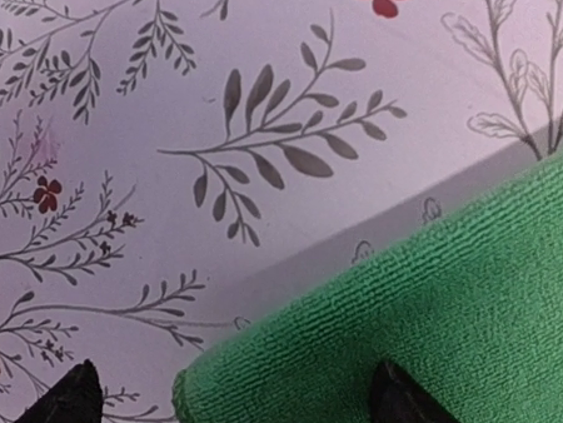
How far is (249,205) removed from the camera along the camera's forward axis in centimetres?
11.3

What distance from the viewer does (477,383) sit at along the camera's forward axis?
0.089m

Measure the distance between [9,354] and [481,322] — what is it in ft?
0.559

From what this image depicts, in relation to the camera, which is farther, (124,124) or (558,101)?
(124,124)

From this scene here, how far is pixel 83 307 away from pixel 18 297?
3.7 centimetres

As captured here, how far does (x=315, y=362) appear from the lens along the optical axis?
9.5 cm

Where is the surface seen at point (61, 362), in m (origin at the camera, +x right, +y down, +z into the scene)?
(-0.079, 0.057, 0.136)

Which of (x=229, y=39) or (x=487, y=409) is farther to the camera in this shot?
(x=229, y=39)

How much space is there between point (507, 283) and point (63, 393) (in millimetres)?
97

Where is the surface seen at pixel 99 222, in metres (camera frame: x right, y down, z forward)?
(-0.058, 0.004, 0.128)

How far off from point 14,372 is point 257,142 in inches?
5.49

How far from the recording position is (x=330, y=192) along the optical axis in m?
0.106

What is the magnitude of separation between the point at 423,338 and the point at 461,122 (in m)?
0.051

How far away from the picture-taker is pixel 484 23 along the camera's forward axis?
92 mm

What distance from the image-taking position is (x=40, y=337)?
13.9cm

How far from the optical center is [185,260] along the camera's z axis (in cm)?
11.9

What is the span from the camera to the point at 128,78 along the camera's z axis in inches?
4.84

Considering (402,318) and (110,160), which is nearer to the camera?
(402,318)

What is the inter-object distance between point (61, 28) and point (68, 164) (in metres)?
0.052

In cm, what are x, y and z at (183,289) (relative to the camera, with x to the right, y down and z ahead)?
(-2.8, 2.3, 11.9)

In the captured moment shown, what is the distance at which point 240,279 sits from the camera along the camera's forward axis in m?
0.114
